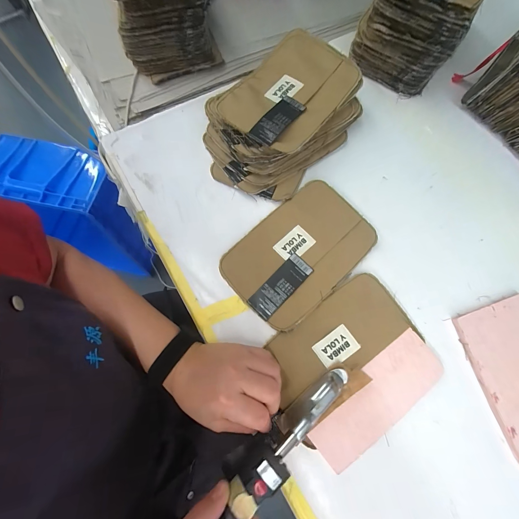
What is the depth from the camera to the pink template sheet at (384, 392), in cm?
31.4
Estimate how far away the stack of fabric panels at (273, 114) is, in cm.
38.6
